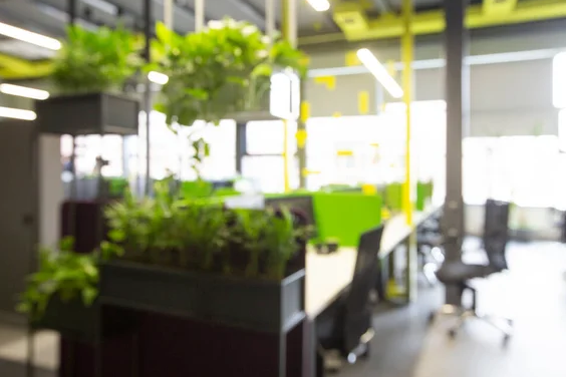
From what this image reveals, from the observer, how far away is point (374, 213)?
3528 mm

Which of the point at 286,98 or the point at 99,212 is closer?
the point at 286,98

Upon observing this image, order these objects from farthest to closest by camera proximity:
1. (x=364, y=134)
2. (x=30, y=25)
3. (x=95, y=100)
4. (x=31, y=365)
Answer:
(x=364, y=134) → (x=30, y=25) → (x=31, y=365) → (x=95, y=100)

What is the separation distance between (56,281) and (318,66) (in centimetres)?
704

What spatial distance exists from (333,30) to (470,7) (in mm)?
2068

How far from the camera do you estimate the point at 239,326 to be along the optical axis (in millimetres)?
1586

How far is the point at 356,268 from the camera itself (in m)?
2.36

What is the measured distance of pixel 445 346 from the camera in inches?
143

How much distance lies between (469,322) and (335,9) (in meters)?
4.06

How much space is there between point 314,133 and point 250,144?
1.52m

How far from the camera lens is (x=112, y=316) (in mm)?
2018

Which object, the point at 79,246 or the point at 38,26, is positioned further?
the point at 38,26

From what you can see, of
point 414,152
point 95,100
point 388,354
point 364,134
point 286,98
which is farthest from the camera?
point 364,134

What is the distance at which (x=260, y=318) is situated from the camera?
156 centimetres

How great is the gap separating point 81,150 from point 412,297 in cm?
385

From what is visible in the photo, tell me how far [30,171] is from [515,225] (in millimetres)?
8223

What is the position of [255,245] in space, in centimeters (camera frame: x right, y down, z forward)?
(-10, 20, 158)

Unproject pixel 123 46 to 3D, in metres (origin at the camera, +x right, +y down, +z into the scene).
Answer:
(-0.79, -0.71, 2.25)

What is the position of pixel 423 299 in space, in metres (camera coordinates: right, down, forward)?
(1.54, 1.21, 4.94)

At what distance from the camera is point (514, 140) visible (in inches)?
335

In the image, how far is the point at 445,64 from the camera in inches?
186

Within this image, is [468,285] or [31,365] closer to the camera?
[31,365]

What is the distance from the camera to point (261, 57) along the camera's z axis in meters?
1.60
